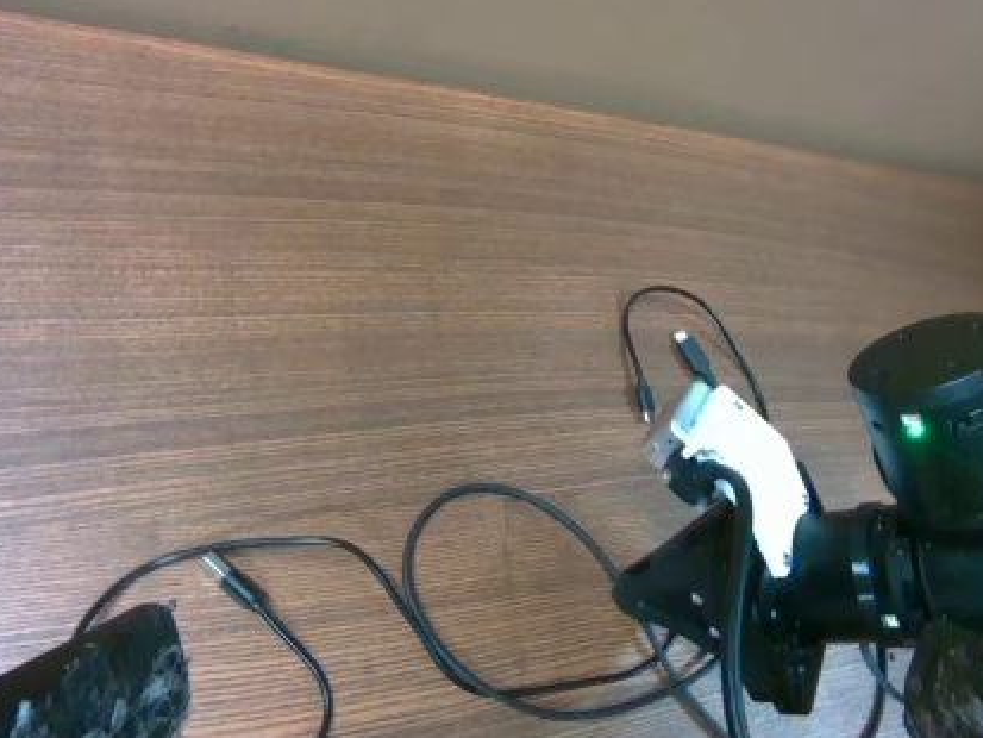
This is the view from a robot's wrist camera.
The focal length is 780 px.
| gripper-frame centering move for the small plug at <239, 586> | 5.4 inches to the left and 6.2 inches down. |
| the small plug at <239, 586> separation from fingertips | 11.2 inches. |
